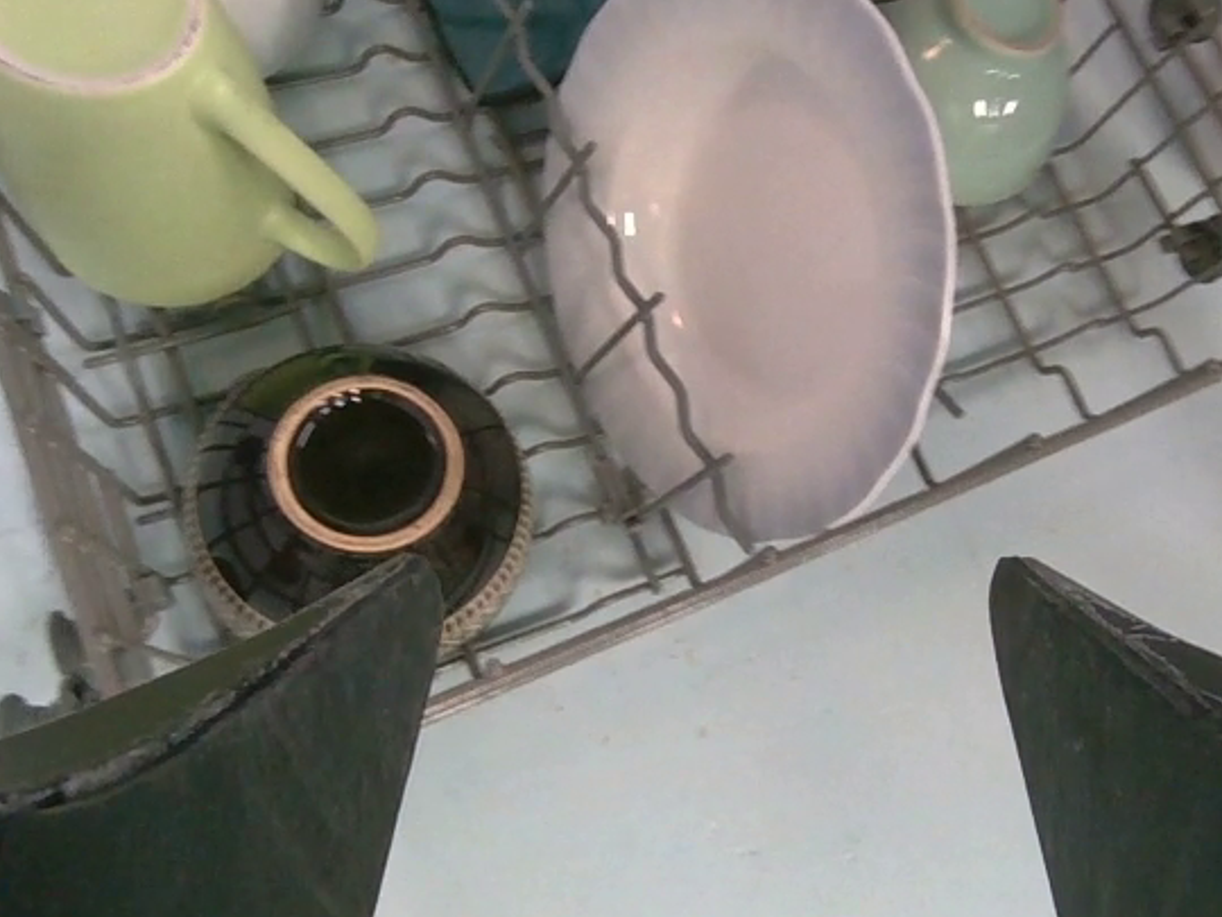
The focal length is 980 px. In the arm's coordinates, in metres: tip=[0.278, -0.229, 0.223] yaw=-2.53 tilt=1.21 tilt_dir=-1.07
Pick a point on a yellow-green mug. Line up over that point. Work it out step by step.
Yellow-green mug: at (118, 112)
Spot straight below the gripper: (551, 691)
Error right in the picture: about -0.131 m
Error up in the picture: about 0.136 m
Picture right, in the arm's axes = (cos(yaw), sin(yaw)) = (cos(-2.53), sin(-2.53)) = (-0.819, -0.574)
Picture up, in the arm's axes = (-sin(yaw), cos(yaw)) = (0.574, -0.819)
Move = error right * picture right + error up * picture up = -0.131 * (-0.819, -0.574) + 0.136 * (0.574, -0.819) = (0.185, -0.036) m
New position = tip + move = (0.278, -0.229) + (0.185, -0.036) = (0.463, -0.265) m
Distance to move = sqrt(0.185^2 + (-0.036)^2) = 0.188 m
Already lined up (within 0.02 m)? 0.188 >= 0.02, so no
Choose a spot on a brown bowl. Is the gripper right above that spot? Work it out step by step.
Brown bowl: at (356, 474)
Spot straight below the gripper: (551, 691)
Error right in the picture: about -0.066 m
Error up in the picture: about 0.054 m
Picture right, in the arm's axes = (cos(yaw), sin(yaw)) = (cos(-2.53), sin(-2.53)) = (-0.819, -0.574)
Picture up, in the arm's axes = (-sin(yaw), cos(yaw)) = (0.574, -0.819)
Move = error right * picture right + error up * picture up = -0.066 * (-0.819, -0.574) + 0.054 * (0.574, -0.819) = (0.085, -0.006) m
New position = tip + move = (0.278, -0.229) + (0.085, -0.006) = (0.363, -0.235) m
Distance to move = sqrt(0.085^2 + (-0.006)^2) = 0.085 m
Lined up (within 0.02 m)? 0.085 >= 0.02, so no
